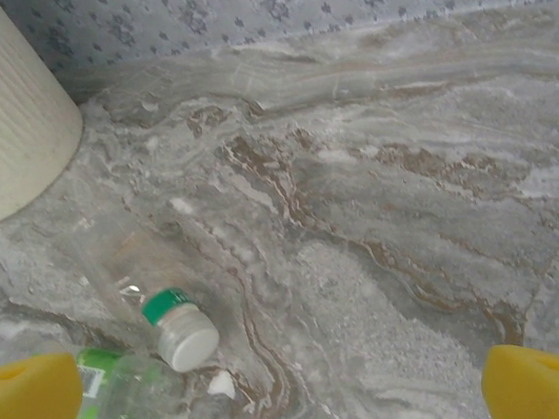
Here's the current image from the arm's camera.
nearer the camera, the spot at pixel (27,405) or the green-labelled bottle at (123,408)	spot at pixel (27,405)
range delta the spot at pixel (219,152) minus the spot at pixel (399,234) (cm)	11
camera proximity the spot at pixel (414,307) vs the spot at pixel (470,45)	spot at pixel (414,307)
depth reading for the spot at pixel (32,21) (cm)	59
real distance the spot at pixel (219,152) to the green-labelled bottle at (123,408) (cm)	26
the spot at pixel (466,327) camera distance (cm)	27
